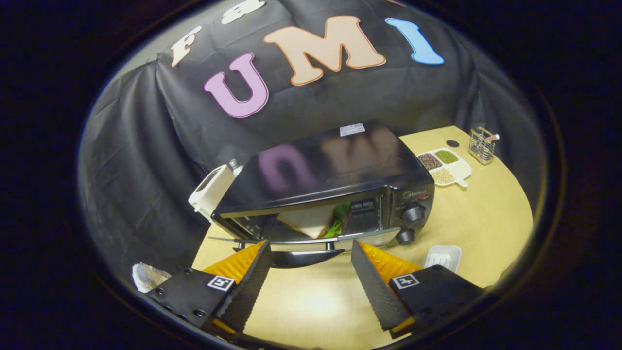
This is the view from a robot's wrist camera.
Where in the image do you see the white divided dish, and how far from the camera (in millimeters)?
447,168, 340 mm
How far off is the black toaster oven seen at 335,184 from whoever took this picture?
187 mm
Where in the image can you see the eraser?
not visible
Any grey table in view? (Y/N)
N
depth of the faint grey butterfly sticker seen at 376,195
not in view
